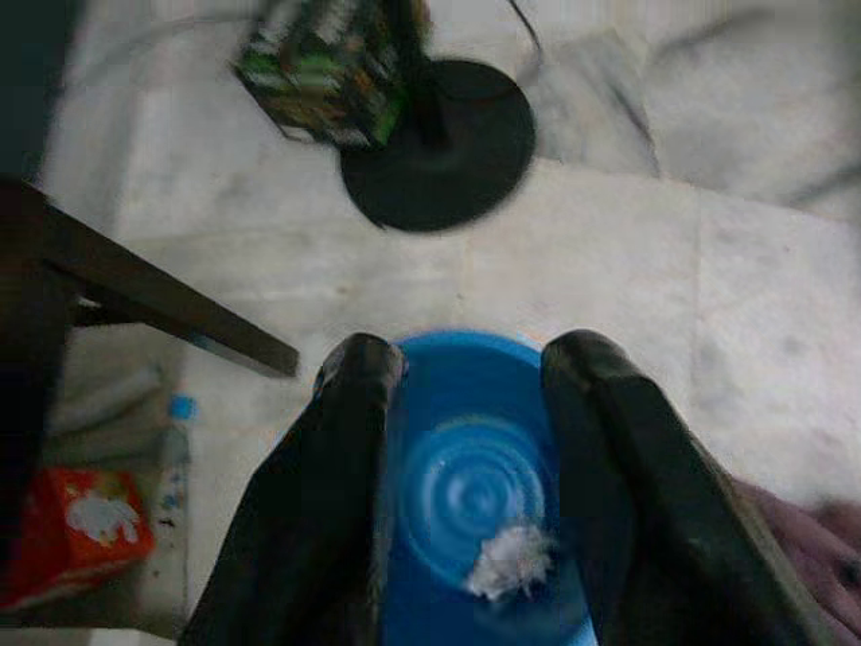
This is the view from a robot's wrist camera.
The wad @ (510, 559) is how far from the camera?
around 21.7 in
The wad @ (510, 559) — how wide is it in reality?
around 2.9 in
